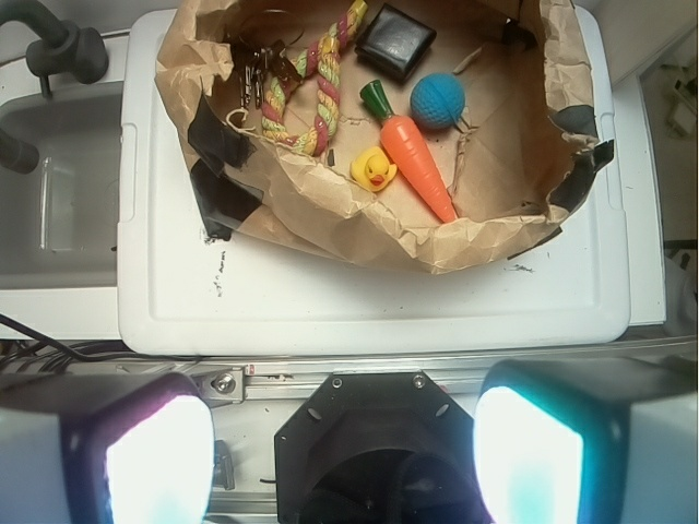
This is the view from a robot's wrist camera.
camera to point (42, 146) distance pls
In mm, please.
~299 millimetres

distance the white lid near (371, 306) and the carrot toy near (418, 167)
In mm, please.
~111 millimetres

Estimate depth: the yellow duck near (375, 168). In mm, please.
~261 millimetres

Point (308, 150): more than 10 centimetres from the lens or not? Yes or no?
Yes

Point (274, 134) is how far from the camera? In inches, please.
~10.7 inches

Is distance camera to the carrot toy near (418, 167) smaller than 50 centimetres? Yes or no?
Yes

